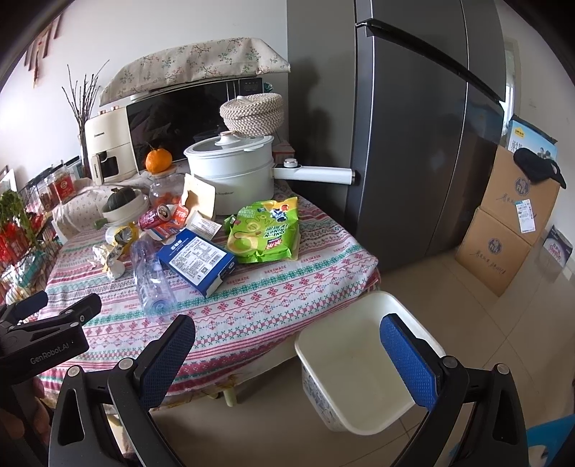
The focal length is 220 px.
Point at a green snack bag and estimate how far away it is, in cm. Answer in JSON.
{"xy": [266, 230], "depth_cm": 45.0}
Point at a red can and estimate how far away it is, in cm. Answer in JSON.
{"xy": [155, 215], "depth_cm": 48.0}
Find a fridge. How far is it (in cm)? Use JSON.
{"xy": [413, 125], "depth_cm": 43.6}
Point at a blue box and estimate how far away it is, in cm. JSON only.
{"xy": [197, 260], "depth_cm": 37.9}
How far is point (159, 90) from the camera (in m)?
0.449
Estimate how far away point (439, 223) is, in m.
0.733
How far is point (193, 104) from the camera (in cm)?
52.1
